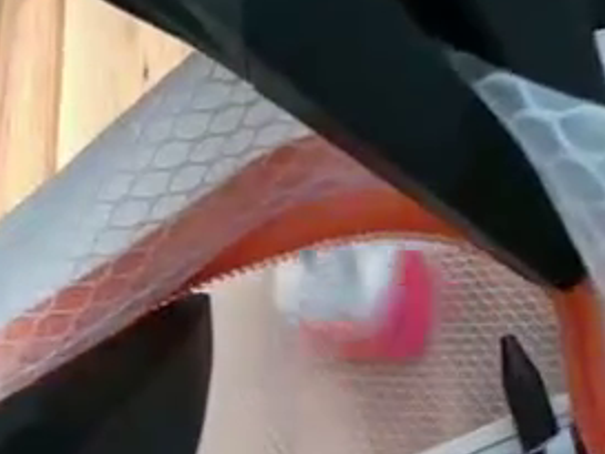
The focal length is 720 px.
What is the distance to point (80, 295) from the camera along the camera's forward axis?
78mm

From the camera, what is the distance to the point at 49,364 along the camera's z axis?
82 millimetres

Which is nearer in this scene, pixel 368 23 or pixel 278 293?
pixel 368 23

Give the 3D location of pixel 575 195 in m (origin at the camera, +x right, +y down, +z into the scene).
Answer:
(0.024, -0.003, 0.062)

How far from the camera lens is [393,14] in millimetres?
61

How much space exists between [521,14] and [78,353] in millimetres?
60

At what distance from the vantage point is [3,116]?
34.2 centimetres

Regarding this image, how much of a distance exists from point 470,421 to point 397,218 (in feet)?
0.461

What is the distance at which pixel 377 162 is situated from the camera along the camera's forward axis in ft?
0.209

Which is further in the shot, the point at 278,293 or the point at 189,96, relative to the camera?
the point at 278,293

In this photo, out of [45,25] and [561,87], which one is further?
[45,25]

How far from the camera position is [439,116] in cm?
6.2

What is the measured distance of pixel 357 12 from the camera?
6.0cm

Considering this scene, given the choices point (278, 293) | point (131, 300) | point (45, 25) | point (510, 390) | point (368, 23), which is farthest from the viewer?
point (45, 25)

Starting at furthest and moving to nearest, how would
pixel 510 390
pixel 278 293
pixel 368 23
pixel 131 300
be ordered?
pixel 278 293
pixel 510 390
pixel 131 300
pixel 368 23

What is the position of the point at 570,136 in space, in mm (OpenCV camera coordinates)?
(24, -8, 62)

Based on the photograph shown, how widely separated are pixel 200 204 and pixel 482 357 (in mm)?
156

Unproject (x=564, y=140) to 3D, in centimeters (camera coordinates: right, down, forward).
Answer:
(2.3, -0.8, 6.2)

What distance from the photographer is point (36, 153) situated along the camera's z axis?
1.055 ft

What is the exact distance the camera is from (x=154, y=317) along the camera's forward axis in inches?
3.70

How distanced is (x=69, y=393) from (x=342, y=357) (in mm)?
161

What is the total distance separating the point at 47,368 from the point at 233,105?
3.6cm
